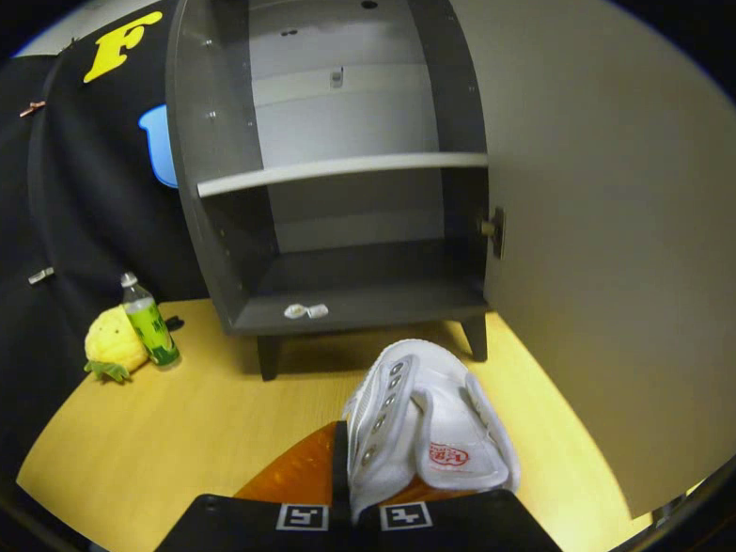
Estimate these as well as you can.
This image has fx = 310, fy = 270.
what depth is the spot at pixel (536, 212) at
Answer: It's 225mm away.
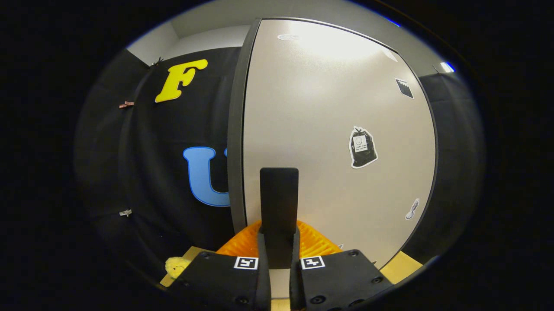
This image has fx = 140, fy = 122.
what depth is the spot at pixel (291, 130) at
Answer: It's 133mm away.
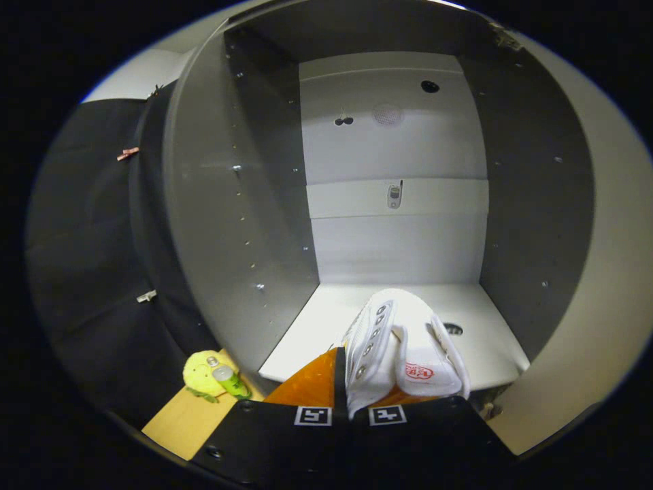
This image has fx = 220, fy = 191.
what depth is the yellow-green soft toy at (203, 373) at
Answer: It's 399mm away.
